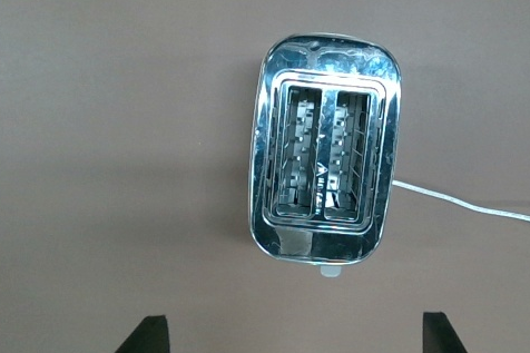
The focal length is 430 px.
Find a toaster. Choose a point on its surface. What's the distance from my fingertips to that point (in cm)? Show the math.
Where the fingertips would meet: pixel (296, 321), depth ≈ 16.4 cm
Toaster: pixel (324, 163), depth ≈ 46.2 cm
Ahead = object depth - fingertip depth = 46.2 - 16.4 = 29.8 cm
Right of the fingertips ≈ 1.1 cm
Down from the fingertips ≈ -6.1 cm
Distance = √(ahead² + right² + down²) = √(29.8² + 1.1² + (-6.1)²) = 30.4 cm
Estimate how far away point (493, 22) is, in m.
0.624
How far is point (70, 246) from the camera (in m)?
0.645
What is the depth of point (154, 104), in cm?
62.2
